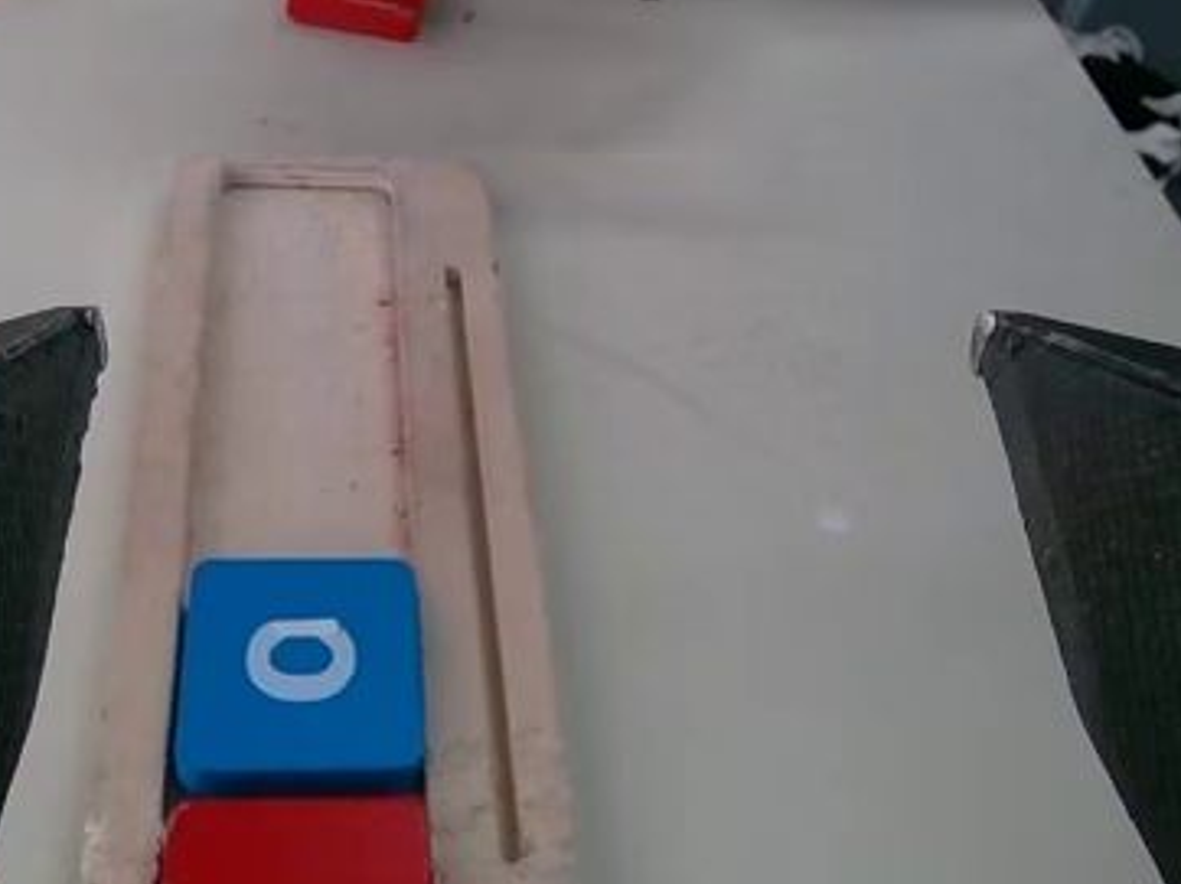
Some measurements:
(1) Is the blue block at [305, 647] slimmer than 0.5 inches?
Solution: No.
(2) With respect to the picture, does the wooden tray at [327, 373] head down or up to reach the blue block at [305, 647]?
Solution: Down.
